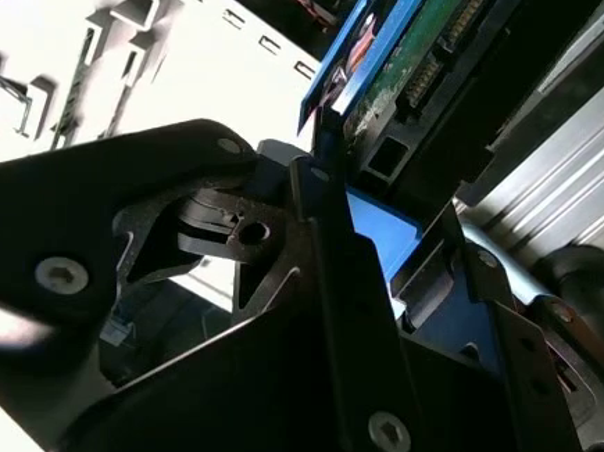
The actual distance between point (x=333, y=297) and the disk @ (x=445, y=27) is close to 69 mm.
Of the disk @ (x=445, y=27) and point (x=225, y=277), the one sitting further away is point (x=225, y=277).
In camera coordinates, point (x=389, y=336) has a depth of 83 mm.
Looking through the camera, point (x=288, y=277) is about 99 mm away.
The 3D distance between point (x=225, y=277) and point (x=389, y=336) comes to 532 mm.
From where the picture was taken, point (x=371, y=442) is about 66 mm away.
